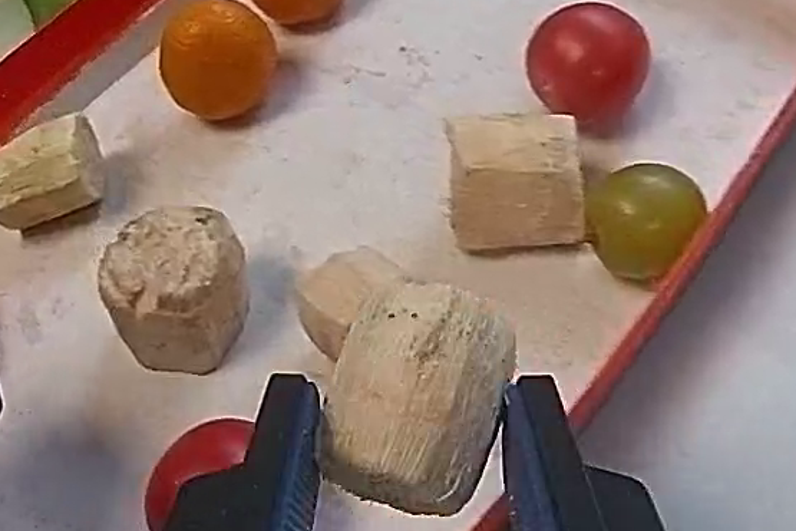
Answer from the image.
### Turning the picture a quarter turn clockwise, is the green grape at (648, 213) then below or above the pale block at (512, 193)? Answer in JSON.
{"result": "below"}

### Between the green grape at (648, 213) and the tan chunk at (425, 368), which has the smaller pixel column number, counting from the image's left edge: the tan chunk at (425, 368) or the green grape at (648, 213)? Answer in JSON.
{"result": "the tan chunk"}

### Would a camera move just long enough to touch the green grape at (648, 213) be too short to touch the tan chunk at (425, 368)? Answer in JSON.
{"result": "no"}

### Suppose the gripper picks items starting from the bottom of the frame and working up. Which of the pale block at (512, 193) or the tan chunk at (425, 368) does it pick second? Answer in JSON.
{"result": "the pale block"}

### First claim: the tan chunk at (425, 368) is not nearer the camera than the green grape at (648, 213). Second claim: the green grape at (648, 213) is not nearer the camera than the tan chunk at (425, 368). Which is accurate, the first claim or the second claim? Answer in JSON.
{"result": "the second claim"}

